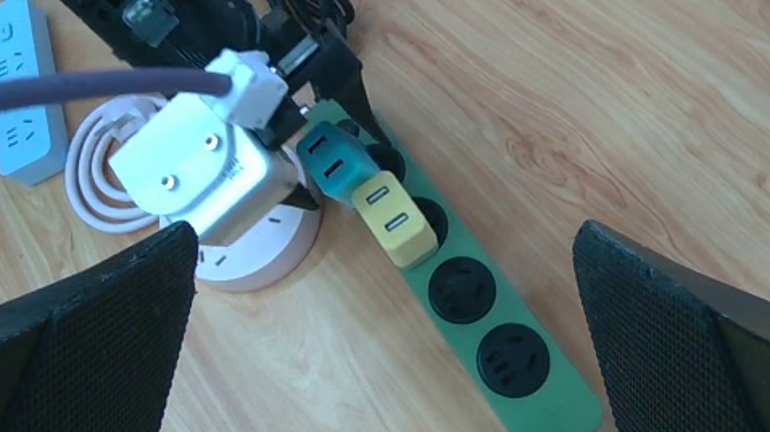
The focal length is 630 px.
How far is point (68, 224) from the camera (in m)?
0.45
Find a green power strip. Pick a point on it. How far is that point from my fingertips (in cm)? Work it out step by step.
Where the fingertips would meet: pixel (386, 245), depth ≈ 14.9 cm
Green power strip: pixel (550, 419), depth ≈ 30.2 cm
Ahead = object depth − fingertip depth = 30.2 − 14.9 = 15.3 cm
Right of the fingertips ≈ 7.9 cm
Down from the fingertips ≈ 10.6 cm
Straight-line distance = √(ahead² + right² + down²) = √(15.3² + 7.9² + 10.6²) = 20.2 cm
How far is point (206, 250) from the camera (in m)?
0.38
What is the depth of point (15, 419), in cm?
7.8
